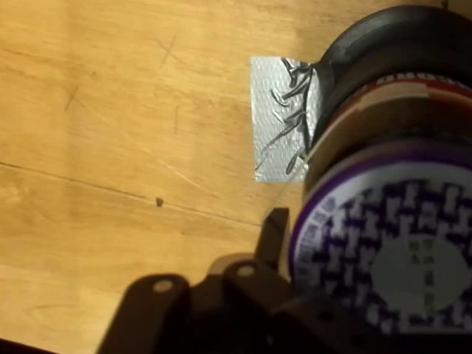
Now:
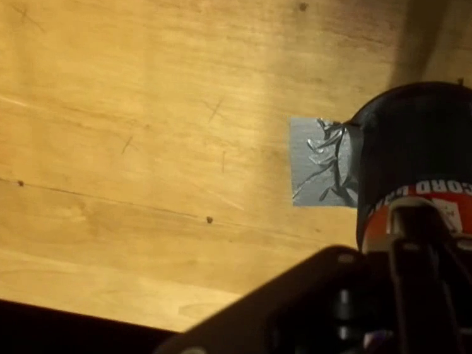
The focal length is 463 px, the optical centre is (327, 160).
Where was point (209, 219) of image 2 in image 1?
[159, 201]
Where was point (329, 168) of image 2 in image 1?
[296, 127]
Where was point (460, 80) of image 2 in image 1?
[444, 2]
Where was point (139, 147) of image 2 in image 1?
[84, 101]
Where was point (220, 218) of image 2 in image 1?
[172, 200]
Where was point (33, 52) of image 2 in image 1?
out of view
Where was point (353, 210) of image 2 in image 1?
hidden
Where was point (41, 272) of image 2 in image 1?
out of view
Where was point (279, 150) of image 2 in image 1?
[240, 103]
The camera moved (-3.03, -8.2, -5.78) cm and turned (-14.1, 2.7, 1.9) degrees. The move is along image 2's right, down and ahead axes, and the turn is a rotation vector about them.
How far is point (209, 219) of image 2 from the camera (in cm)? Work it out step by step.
In image 1: (159, 201)
Lens distortion: small
Without the rotation = (159, 201) rotated by (14.1, -2.7, -1.9) degrees = (132, 92)
Disparity in y = 92 - 219 = -127 px
Pixels from centre = 92 - 160 = -68 px
Depth = (focal length * move down - pixels from centre * move ahead) / disparity = (463 * (-8.2) - (-68) * (-5.78)) / (-127) = (-3796.6 - 393.04) / (-127) = -4189.64 / (-127) = 33.0 cm
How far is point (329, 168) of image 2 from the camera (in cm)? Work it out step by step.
In image 1: (296, 127)
Lens distortion: small
Without the rotation = (296, 127) rotated by (14.1, -2.7, -1.9) degrees = (269, 9)
Disparity in y = 9 - 168 = -159 px
Pixels from centre = 9 - 160 = -151 px
Depth = (focal length * move down - pixels from centre * move ahead) / disparity = (463 * (-8.2) - (-151) * (-5.78)) / (-159) = (-3796.6 - 872.78) / (-159) = -4669.38 / (-159) = 29.4 cm
